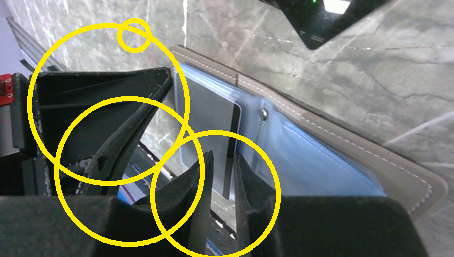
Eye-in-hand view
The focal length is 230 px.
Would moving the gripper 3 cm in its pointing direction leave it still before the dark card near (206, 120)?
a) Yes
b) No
b
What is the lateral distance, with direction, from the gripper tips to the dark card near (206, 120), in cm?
Left: 1.0 cm
